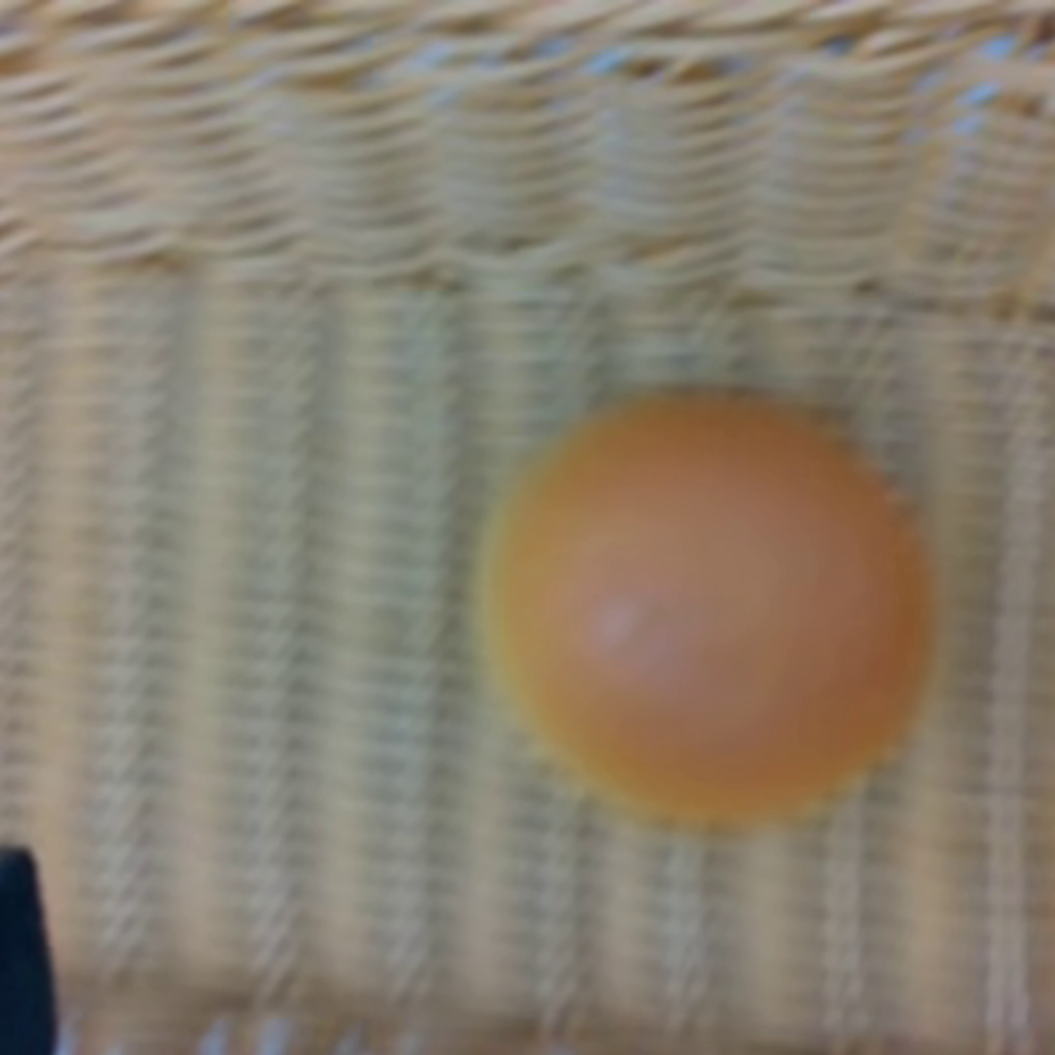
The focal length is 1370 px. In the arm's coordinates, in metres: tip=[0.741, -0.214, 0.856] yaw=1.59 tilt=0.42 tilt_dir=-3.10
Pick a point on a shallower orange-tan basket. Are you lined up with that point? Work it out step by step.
Shallower orange-tan basket: at (196, 301)
Spot straight below the gripper: (549, 759)
Offset right in the image ≈ -0.059 m
Offset up in the image ≈ 0.078 m
Image right, in the arm's axes = (cos(yaw), sin(yaw)) = (cos(1.59), sin(1.59)) = (-0.019, 1.000)
Image up, in the arm's axes = (-sin(yaw), cos(yaw)) = (-1.000, -0.019)
Move = offset right × image right + offset up × image up = -0.059 × (-0.019, 1.000) + 0.078 × (-1.000, -0.019) = (-0.077, -0.060) m
Target = tip + move = (0.741, -0.214) + (-0.077, -0.060) = (0.664, -0.274) m
Distance to move = √((-0.077)² + (-0.060)²) = 0.098 m
Lined up (within 0.02 m)? 0.098 ≥ 0.02, so no
